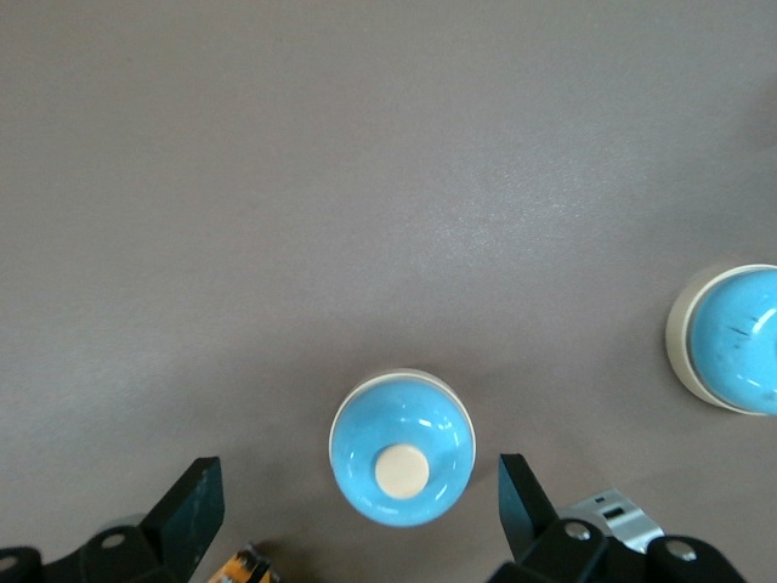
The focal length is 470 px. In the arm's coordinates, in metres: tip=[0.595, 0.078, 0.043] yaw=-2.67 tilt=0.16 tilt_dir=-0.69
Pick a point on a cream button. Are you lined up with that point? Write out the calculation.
Cream button: at (401, 468)
Where the gripper would land: (365, 450)
Error right in the picture ≈ 0.014 m
Error up in the picture ≈ -0.006 m
Picture right, in the arm's axes = (cos(yaw), sin(yaw)) = (cos(-2.67), sin(-2.67)) = (-0.891, -0.454)
Picture up, in the arm's axes = (-sin(yaw), cos(yaw)) = (0.454, -0.891)
Move = error right × picture right + error up × picture up = 0.014 × (-0.891, -0.454) + (-0.006) × (0.454, -0.891) = (-0.015, -0.001) m
New position = tip + move = (0.595, 0.078) + (-0.015, -0.001) = (0.580, 0.077) m
Distance to move = √((-0.015)² + (-0.001)²) = 0.015 m
Lined up (within 0.02 m)? 0.015 < 0.02, so yes
